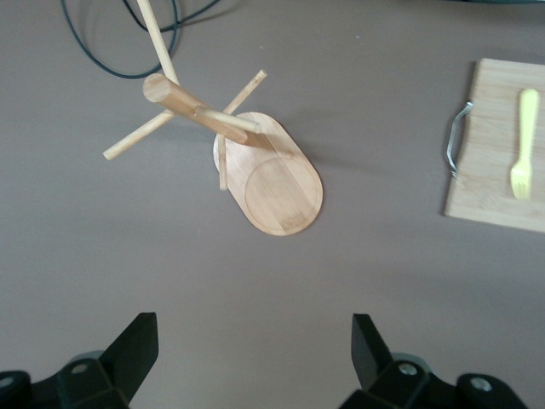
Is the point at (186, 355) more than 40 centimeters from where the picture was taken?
Yes.

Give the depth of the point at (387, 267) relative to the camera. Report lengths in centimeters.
53.8 centimeters.

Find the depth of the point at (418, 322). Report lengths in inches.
21.1 inches.

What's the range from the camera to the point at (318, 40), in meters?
0.531 meters.

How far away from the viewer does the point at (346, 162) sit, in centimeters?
53.6 centimeters.

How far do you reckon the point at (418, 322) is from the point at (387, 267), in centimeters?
10.4 centimeters.

